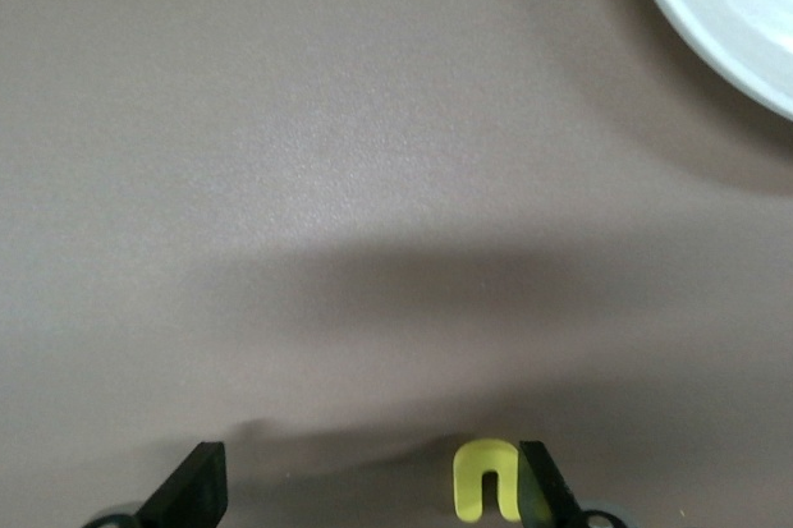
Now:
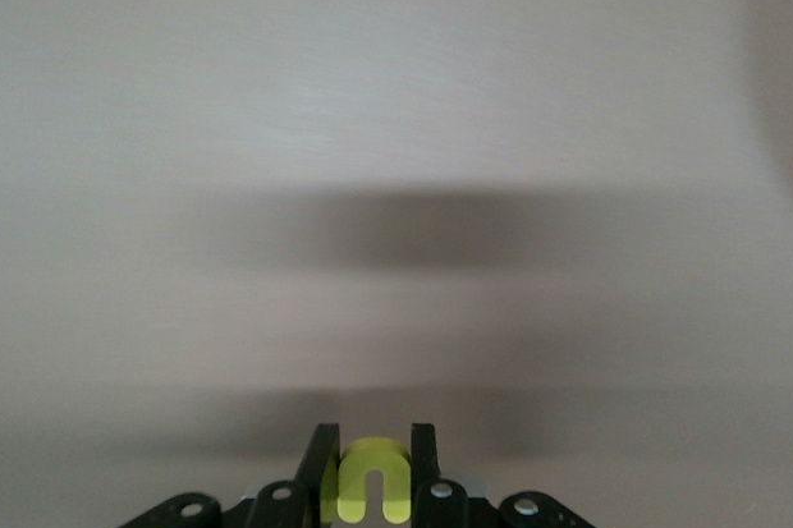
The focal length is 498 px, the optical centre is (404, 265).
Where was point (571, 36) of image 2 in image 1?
[343, 21]
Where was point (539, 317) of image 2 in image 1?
[381, 327]
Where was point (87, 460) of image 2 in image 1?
out of view
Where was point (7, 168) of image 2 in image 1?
out of view
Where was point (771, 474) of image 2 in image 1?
[697, 464]
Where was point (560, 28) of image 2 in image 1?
[331, 16]
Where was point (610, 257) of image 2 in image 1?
[444, 245]
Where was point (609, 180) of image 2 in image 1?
[421, 162]
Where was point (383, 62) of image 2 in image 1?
[155, 86]
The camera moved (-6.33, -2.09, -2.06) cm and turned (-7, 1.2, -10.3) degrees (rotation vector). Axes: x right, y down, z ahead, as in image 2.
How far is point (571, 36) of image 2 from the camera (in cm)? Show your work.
In image 1: (343, 21)
Lens distortion: small
With the camera's turn undone = (343, 21) rotated by (7, -1.2, 10.3) degrees = (381, -69)
Shift in x = 381 − 571 = -190 px
Pixels from centre = 381 − 404 = -23 px
Depth = (focal length × move right − pixels from centre × move ahead) / shift = (498 × (-6.33) − (-23) × (-2.06)) / (-190) = (-3152.34 − 47.38) / (-190) = -3199.72 / (-190) = 16.8 cm
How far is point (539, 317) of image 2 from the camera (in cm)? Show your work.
In image 1: (381, 327)
Lens distortion: small
With the camera's turn undone = (381, 327) rotated by (7, -1.2, 10.3) degrees = (366, 260)
Shift in x = 366 − 539 = -173 px
Pixels from centre = 366 − 404 = -38 px
Depth = (focal length × move right − pixels from centre × move ahead) / shift = (498 × (-6.33) − (-38) × (-2.06)) / (-173) = (-3152.34 − 78.28) / (-173) = -3230.62 / (-173) = 18.7 cm
